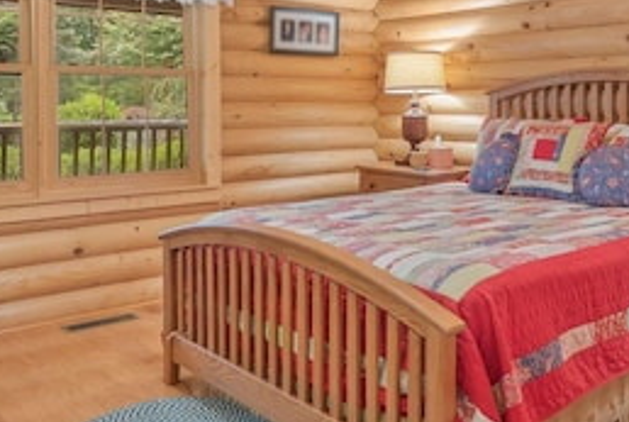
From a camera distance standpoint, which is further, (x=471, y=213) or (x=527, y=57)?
(x=527, y=57)

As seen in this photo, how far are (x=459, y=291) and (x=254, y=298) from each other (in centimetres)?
97

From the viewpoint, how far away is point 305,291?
2632mm

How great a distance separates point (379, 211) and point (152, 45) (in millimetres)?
2171

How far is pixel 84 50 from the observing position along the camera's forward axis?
14.6ft

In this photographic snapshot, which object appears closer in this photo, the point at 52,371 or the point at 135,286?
the point at 52,371

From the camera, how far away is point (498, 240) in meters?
2.69

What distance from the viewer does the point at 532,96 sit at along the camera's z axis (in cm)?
451

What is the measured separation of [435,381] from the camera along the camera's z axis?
2103 mm

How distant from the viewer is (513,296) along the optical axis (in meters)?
2.23

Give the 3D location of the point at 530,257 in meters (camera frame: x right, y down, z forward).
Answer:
(0.70, 0.14, 2.42)

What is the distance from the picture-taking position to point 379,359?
7.75ft

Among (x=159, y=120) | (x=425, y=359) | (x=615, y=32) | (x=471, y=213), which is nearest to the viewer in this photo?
(x=425, y=359)

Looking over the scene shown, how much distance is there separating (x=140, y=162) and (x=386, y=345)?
288cm

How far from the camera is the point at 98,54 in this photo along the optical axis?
14.8 ft

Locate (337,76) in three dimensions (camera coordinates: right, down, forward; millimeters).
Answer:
(174, -988, 5430)

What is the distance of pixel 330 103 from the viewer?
541 centimetres

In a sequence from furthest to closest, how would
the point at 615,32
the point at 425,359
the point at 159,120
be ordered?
the point at 159,120 > the point at 615,32 > the point at 425,359

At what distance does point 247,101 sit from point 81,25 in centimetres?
114

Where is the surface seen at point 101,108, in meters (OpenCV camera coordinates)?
(-1.27, -0.63, 4.59)

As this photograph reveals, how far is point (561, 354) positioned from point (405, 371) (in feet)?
1.64

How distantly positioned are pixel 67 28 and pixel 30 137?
26.0 inches

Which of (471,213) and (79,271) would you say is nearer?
(471,213)
